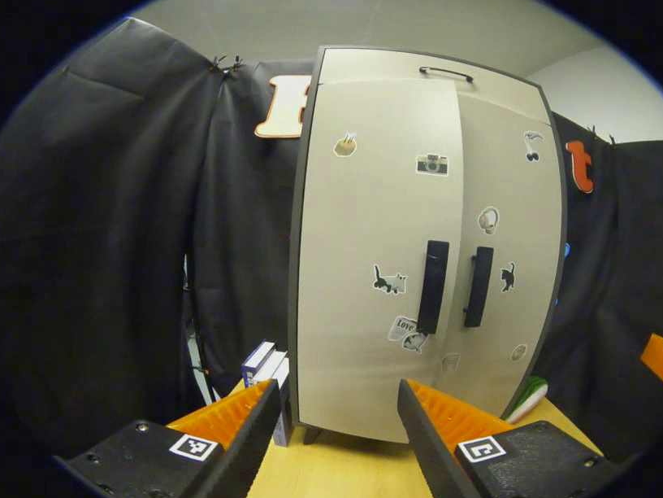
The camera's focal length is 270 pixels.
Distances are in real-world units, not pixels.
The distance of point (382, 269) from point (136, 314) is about 61.1 cm.
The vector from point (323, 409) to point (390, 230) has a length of 41.2 cm.
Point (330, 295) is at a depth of 40.6 cm.
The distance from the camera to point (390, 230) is 37.4 cm.
